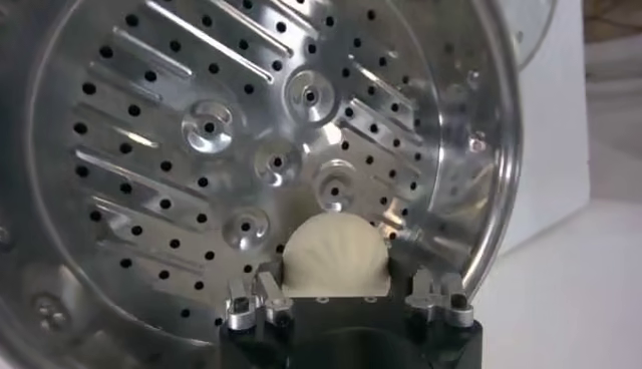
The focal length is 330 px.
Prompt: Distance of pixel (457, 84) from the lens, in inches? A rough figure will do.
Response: about 10 in

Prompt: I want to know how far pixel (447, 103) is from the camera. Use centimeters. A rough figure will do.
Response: about 26 cm

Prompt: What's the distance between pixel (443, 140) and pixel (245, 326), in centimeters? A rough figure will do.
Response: about 21 cm

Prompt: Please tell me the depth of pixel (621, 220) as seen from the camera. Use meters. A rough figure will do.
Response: about 0.54 m

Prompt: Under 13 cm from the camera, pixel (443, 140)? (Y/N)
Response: N

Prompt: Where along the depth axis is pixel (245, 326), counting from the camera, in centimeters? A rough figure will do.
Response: about 14 cm

